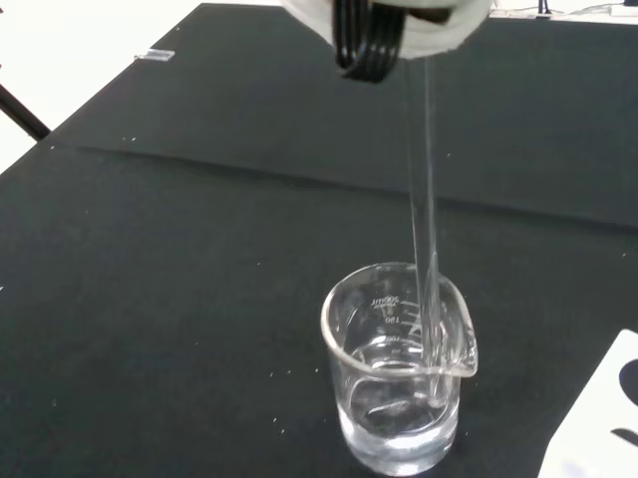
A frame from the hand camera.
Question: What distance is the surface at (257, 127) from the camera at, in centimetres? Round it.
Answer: 59

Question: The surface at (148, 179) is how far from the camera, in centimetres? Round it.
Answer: 54

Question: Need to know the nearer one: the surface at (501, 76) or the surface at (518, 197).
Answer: surface at (518, 197)

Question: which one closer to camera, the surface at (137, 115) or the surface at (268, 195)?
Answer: surface at (268, 195)

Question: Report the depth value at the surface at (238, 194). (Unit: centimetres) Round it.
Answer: 52

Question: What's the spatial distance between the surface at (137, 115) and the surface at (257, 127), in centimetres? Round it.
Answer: 13

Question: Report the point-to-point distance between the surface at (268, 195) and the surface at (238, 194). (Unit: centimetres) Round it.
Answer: 3

